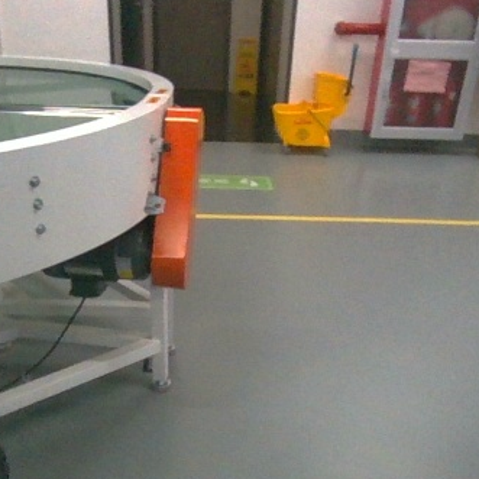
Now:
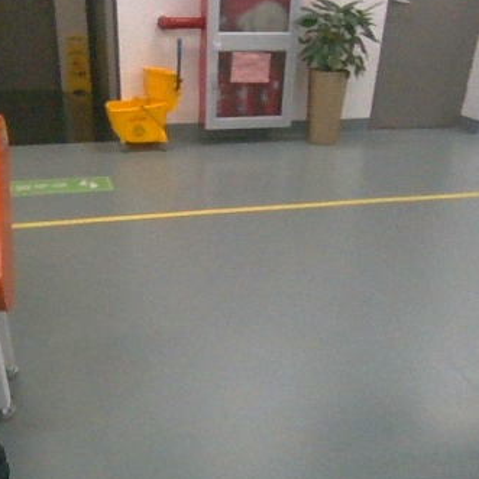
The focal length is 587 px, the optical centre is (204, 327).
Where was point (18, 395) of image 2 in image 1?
[174, 370]
